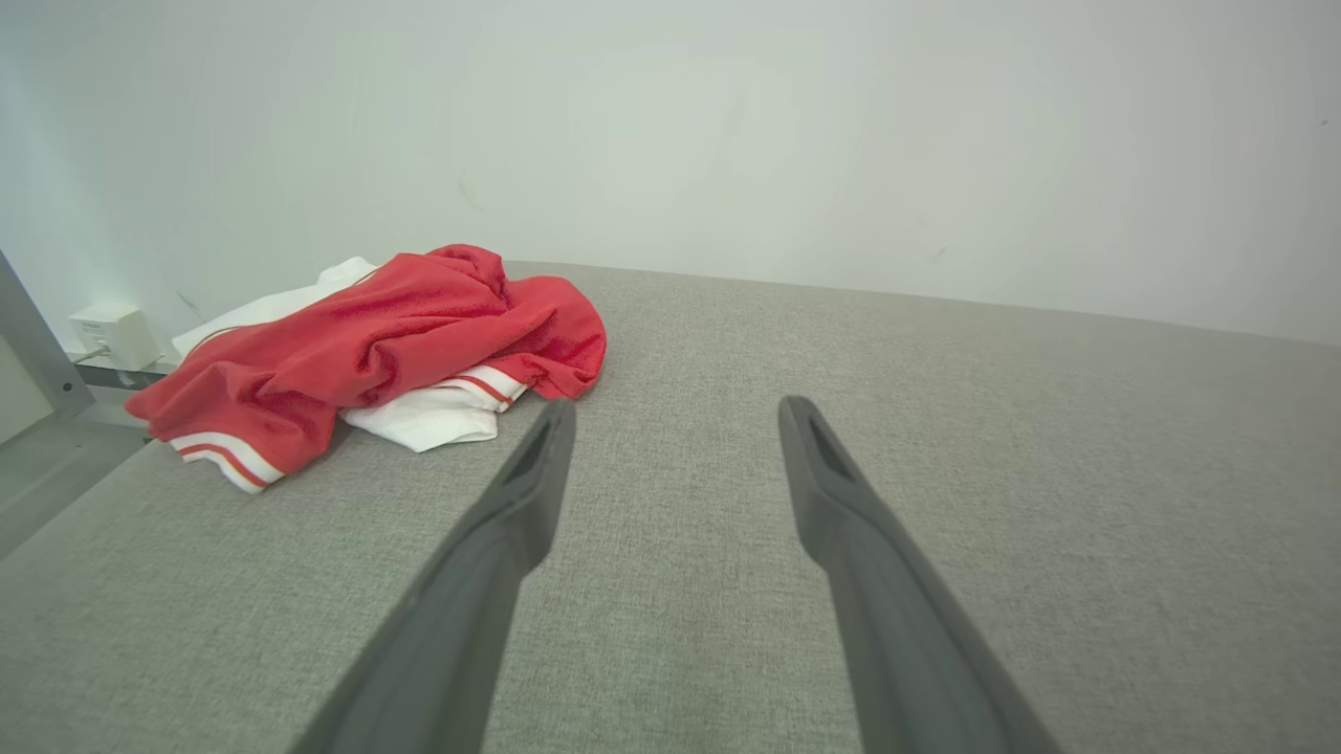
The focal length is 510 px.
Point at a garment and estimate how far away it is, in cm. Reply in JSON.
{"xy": [435, 323], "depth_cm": 25.5}
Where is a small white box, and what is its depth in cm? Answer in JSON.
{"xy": [109, 326], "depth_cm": 70.2}
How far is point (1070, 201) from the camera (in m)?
0.565
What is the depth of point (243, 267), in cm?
68.9
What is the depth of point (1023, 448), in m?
0.268
